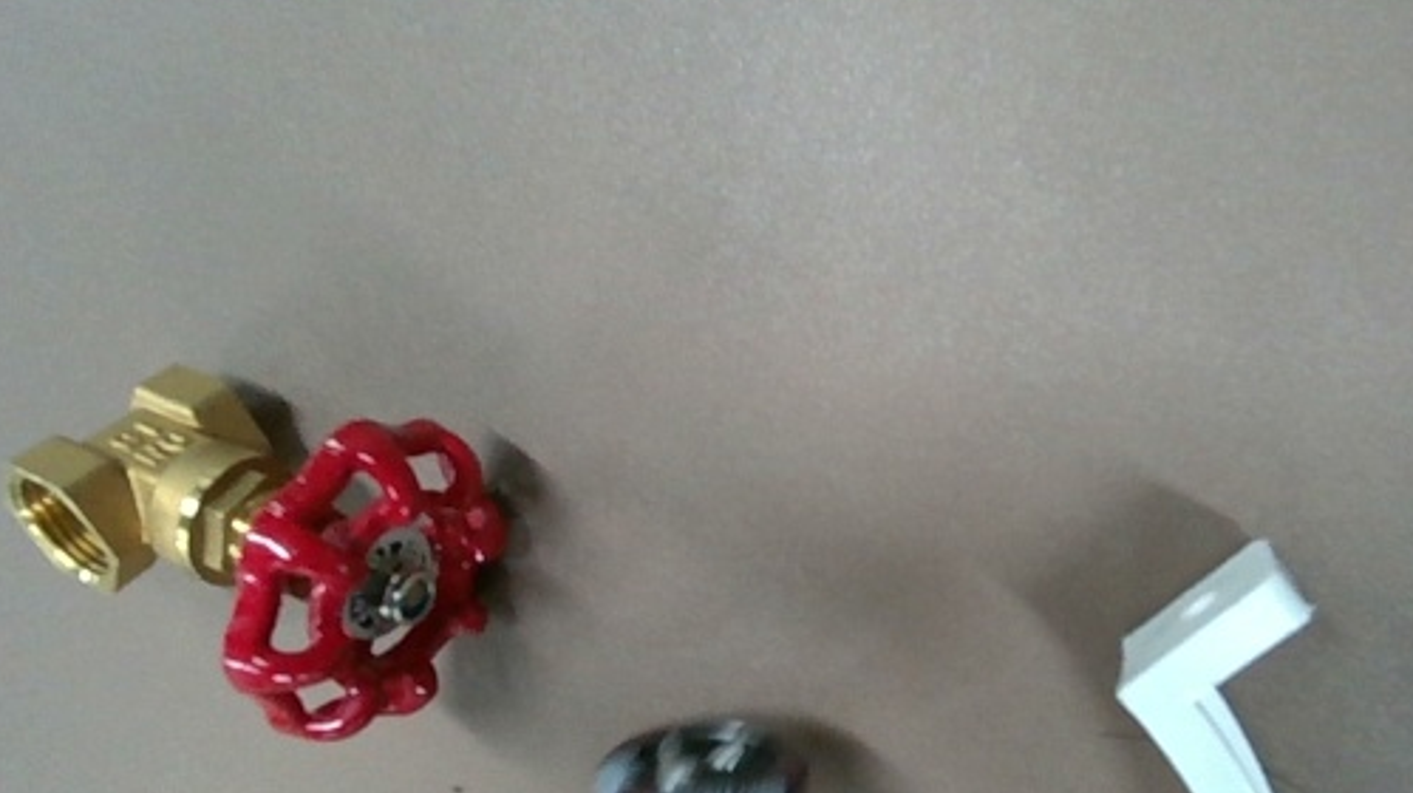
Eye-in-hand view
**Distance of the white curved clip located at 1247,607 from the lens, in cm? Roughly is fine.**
Somewhere near 14cm.

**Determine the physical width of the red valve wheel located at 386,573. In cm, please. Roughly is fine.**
Somewhere near 5cm.

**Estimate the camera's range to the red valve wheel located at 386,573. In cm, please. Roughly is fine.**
Close to 16cm.

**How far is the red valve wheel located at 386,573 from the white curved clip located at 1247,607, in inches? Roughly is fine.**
Close to 5in.

